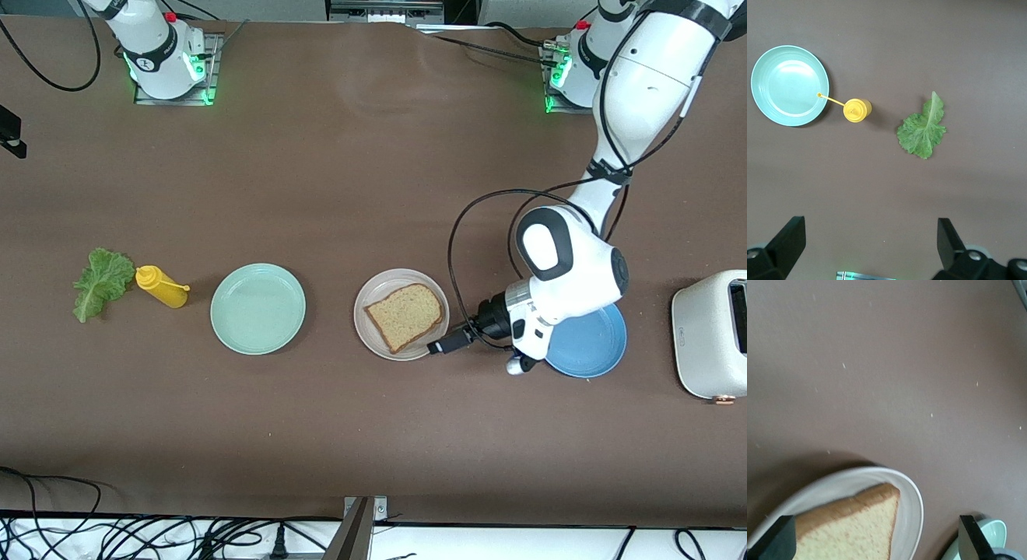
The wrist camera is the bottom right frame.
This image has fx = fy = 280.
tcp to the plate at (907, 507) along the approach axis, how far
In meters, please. Something like 0.133m.
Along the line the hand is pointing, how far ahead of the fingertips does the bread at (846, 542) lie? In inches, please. Roughly 2.6in.
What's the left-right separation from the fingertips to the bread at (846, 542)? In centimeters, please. Roughly 3.1cm left for the bread at (846, 542).
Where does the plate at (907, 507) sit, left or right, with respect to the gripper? Right.
